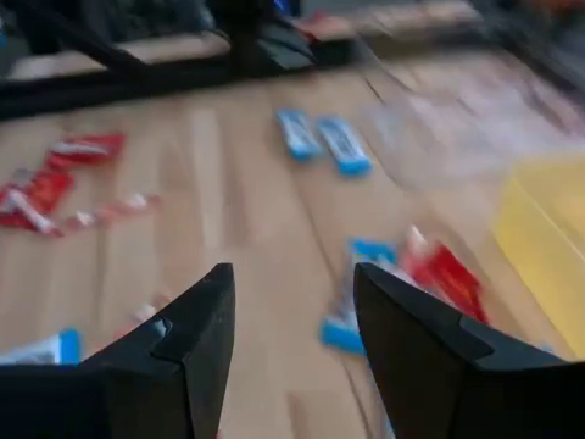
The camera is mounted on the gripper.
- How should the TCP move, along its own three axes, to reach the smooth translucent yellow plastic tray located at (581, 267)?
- 7.3 inches right, 2.3 inches down, 4.8 inches forward
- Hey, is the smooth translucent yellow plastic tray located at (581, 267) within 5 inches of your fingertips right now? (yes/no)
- no
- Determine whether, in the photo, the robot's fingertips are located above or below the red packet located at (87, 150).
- below
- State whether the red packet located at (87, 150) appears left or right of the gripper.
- left
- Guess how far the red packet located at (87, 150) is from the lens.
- 17.6 inches
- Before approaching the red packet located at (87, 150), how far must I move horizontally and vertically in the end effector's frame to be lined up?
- 8.4 inches left, 1.2 inches down
